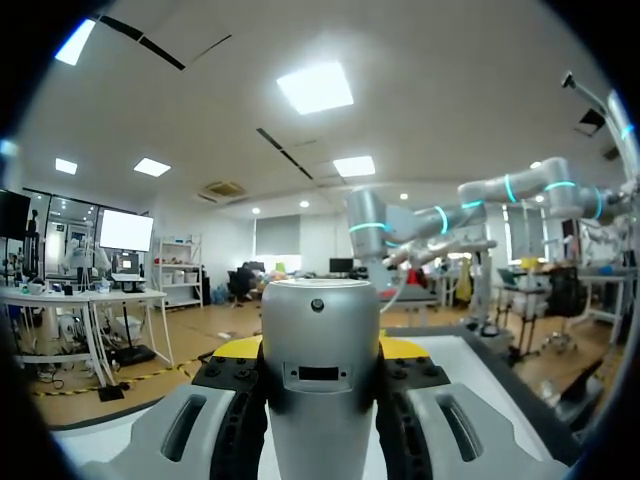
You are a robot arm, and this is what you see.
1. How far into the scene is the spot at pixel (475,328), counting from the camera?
176 cm
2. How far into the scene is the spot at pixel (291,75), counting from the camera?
136 cm
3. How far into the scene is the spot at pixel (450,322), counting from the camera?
281 cm
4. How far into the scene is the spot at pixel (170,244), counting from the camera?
374 cm
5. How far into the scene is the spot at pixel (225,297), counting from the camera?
519 cm
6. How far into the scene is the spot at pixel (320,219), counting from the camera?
566 cm
